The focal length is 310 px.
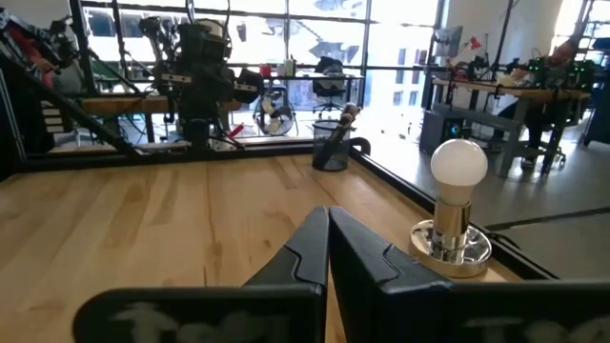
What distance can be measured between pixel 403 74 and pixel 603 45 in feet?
7.290

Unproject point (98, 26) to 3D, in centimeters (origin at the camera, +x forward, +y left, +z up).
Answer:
(330.8, 220.0, 154.4)

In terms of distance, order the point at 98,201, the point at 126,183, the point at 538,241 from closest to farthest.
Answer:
the point at 98,201 → the point at 126,183 → the point at 538,241

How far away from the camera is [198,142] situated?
0.721 m

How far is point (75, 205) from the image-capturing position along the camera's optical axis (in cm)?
50.5

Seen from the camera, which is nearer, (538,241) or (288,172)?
(288,172)

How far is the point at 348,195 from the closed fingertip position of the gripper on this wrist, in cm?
47.2

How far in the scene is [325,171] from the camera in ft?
2.249

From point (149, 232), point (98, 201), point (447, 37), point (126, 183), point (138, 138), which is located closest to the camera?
point (149, 232)

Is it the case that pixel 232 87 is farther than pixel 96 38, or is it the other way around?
pixel 96 38

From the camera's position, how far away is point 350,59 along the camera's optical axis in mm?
4530

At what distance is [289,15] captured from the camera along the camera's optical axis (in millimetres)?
4185

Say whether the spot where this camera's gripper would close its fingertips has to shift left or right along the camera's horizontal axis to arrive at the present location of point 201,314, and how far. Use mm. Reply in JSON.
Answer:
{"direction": "left", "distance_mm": 22}

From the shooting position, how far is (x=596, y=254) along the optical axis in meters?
1.818

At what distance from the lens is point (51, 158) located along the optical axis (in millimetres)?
654

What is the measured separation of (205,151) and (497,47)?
4.035m

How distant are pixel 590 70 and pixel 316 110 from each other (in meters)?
2.951

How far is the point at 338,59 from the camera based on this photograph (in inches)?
175.13

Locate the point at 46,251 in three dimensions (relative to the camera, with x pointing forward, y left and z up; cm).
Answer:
(38.9, 32.5, -10.4)

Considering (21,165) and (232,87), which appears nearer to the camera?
(232,87)

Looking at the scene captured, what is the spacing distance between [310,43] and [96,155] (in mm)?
4113

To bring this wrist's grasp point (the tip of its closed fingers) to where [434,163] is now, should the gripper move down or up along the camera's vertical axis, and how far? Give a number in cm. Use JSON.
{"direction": "up", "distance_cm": 2.6}

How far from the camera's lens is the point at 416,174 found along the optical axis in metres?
2.952

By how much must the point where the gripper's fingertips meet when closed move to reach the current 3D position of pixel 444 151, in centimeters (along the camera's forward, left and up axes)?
(24.9, -15.4, 3.9)

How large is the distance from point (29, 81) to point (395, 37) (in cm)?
470.6

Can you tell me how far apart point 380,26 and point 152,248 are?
187.87 inches

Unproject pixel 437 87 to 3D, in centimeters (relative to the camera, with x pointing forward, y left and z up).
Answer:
(383.4, -167.8, 102.1)
